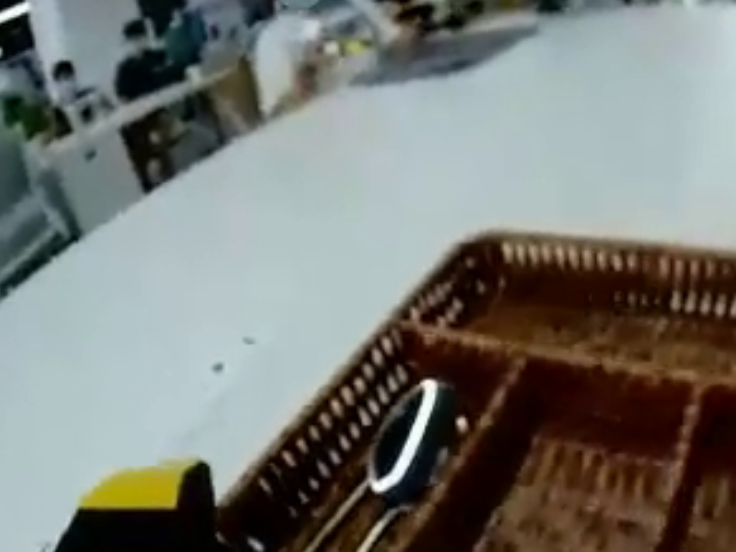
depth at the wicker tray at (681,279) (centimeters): 26.8
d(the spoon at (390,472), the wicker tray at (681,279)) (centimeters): 19.2
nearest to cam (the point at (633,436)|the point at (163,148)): point at (633,436)
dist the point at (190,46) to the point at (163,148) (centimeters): 71.6
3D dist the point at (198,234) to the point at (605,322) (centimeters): 50.1
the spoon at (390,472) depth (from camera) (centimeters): 23.1
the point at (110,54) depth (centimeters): 337.9
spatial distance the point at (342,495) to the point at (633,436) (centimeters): 14.4
